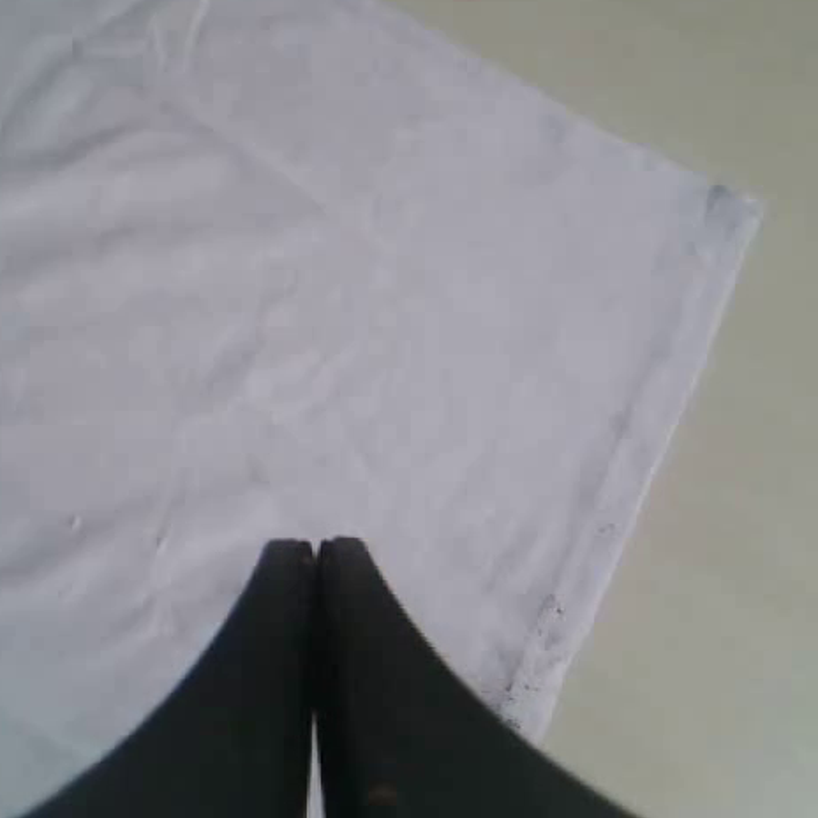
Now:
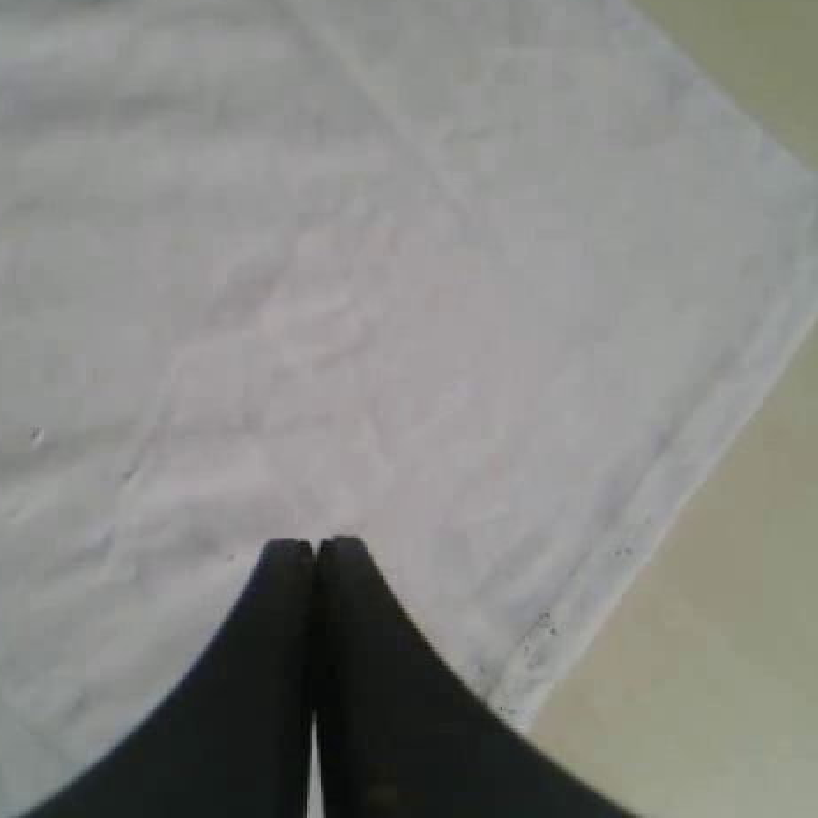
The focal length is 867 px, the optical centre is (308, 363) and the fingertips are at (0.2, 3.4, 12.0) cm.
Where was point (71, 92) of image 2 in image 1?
[55, 236]
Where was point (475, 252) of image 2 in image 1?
[416, 296]
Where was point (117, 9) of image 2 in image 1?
[83, 163]
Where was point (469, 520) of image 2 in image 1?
[464, 524]
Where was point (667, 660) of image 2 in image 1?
[669, 620]
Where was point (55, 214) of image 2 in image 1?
[57, 336]
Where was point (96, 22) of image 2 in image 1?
[67, 177]
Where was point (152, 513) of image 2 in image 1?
[184, 570]
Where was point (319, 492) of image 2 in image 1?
[327, 525]
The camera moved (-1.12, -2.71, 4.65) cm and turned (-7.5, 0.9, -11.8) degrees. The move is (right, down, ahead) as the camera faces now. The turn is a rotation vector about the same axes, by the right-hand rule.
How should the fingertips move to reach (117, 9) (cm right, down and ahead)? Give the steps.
Match in image 1: (83, 163)
Lens distortion: small, but there's too little parallax to triangulate reliably
Estimated depth ≈ 30.3 cm
Right of the camera = (x - centre x) * depth / focal length = (117 - 308) * 30.3 / 867 = -6.7 cm
Down from the camera = (y - centre y) * depth / focal length = (9 - 363) * 30.3 / 867 = -12.4 cm
Offset = (right, down, depth) - fingertips = (-6.7, -12.4, 30.3) - (0.2, 3.4, 12.0) = (-6.9, -15.8, 18.3) cm
Between the fingers? no
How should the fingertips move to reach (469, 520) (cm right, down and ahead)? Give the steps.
Match in image 1: (464, 524)
Lens distortion: small
Corrected for the turn = (464, 524) rotated by (7.5, -0.9, 11.8) degrees = (423, 436)
Disparity in y = 436 - 520 = -84 px
Pixels from centre = 436 - 363 = 73 px
Depth = (focal length * move down - pixels from centre * move ahead) / disparity = (867 * (-2.71) - 73 * 4.65) / (-84) = (-2349.57 - 339.45) / (-84) = -2689.02 / (-84) = 32.0 cm
Right of the camera = (x - centre x) * depth / focal length = (469 - 308) * 32.0 / 867 = 5.9 cm
Down from the camera = (y - centre y) * depth / focal length = (520 - 363) * 32.0 / 867 = 5.8 cm
Offset = (right, down, depth) - fingertips = (5.9, 5.8, 32.0) - (0.2, 3.4, 12.0) = (5.7, 2.4, 20.0) cm
Between the fingers? no
